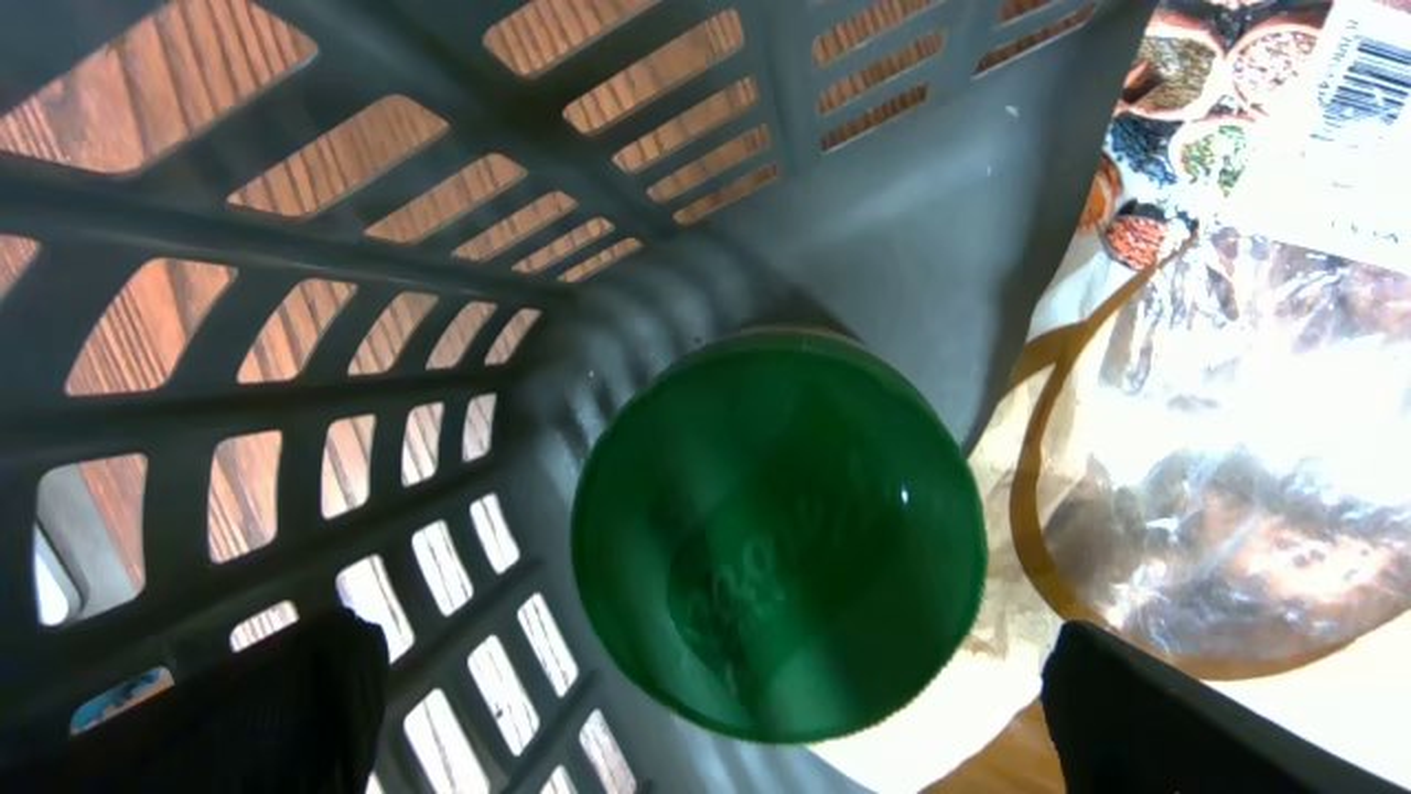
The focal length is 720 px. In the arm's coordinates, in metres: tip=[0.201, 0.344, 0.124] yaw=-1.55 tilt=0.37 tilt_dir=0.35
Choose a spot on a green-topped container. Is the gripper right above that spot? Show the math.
Green-topped container: at (781, 519)
Going straight down, the gripper lands at: (718, 595)
Gap right in the image ≈ 0.010 m
Gap up in the image ≈ 0.013 m
Image right, in the arm's axes = (cos(yaw), sin(yaw)) = (cos(-1.55), sin(-1.55)) = (0.021, -1.000)
Image up, in the arm's axes = (-sin(yaw), cos(yaw)) = (1.000, 0.021)
Move = gap right · image right + gap up · image up = 0.010 · (0.021, -1.000) + 0.013 · (1.000, 0.021) = (0.013, -0.010) m
Target = tip + move = (0.201, 0.344) + (0.013, -0.010) = (0.214, 0.334) m
Length of the move = √(0.013² + (-0.010)²) = 0.016 m
Lined up (within 0.02 m)? 0.016 < 0.02, so yes
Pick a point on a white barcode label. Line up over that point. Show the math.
White barcode label: at (1326, 186)
Going straight down, the gripper lands at: (718, 595)
Gap right in the image ≈ 0.107 m
Gap up in the image ≈ 0.070 m
Image right, in the arm's axes = (cos(yaw), sin(yaw)) = (cos(-1.55), sin(-1.55)) = (0.021, -1.000)
Image up, in the arm's axes = (-sin(yaw), cos(yaw)) = (1.000, 0.021)
Move = gap right · image right + gap up · image up = 0.107 · (0.021, -1.000) + 0.070 · (1.000, 0.021) = (0.072, -0.106) m
Target = tip + move = (0.201, 0.344) + (0.072, -0.106) = (0.273, 0.238) m
Length of the move = √(0.072² + (-0.106)²) = 0.128 m
Lined up before moving (within 0.02 m)? 0.128 ≥ 0.02, so no
